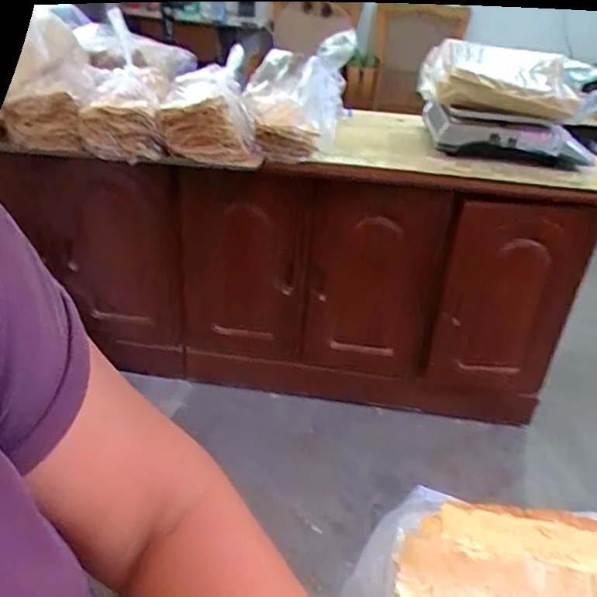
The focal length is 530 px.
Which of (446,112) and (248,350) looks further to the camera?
(248,350)

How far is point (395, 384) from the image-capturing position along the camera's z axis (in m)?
1.463

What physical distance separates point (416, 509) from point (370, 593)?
0.156 meters

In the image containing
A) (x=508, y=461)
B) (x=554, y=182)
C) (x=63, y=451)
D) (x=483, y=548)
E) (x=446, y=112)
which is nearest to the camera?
(x=63, y=451)

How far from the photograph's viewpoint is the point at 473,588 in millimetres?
446

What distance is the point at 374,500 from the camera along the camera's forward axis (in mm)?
1210

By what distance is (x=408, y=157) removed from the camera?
1215mm

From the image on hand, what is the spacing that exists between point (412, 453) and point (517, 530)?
843 millimetres

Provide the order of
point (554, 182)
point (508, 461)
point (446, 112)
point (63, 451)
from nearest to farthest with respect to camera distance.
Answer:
point (63, 451) → point (554, 182) → point (446, 112) → point (508, 461)

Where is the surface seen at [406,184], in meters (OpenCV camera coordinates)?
(0.228, -0.240, 1.120)

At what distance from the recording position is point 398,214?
3.866 ft

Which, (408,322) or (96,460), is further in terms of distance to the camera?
(408,322)

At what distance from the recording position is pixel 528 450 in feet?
4.409

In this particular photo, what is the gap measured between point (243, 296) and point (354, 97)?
5.123 feet

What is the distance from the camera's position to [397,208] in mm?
1167

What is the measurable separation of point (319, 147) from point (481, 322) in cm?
59.4

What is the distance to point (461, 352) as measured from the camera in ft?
4.491

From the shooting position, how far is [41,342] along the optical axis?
0.818 ft

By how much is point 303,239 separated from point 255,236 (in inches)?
4.40

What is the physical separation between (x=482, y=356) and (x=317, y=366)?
0.430 metres

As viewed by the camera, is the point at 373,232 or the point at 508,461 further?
the point at 508,461

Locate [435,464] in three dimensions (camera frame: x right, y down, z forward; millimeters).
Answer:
(335, 405, 1301)

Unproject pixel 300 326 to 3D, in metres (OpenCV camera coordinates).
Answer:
(0.005, 0.074, 1.391)
